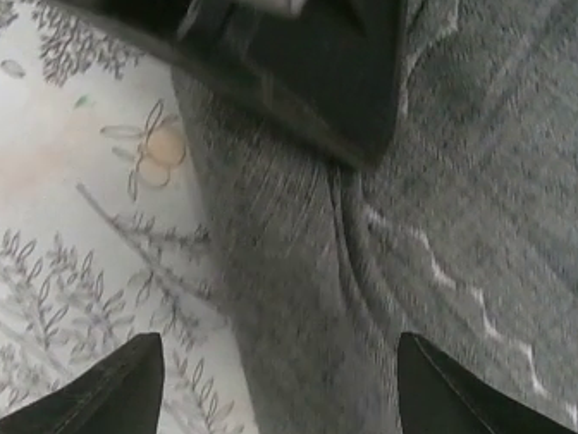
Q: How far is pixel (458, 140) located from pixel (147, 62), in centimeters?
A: roughly 7.8 cm
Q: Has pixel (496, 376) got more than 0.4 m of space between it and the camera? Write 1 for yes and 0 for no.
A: 0
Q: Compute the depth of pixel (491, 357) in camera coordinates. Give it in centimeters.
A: roughly 18.6 cm
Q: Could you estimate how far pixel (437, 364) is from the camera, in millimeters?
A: roughly 120 mm
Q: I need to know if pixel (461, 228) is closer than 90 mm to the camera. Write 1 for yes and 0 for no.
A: 0
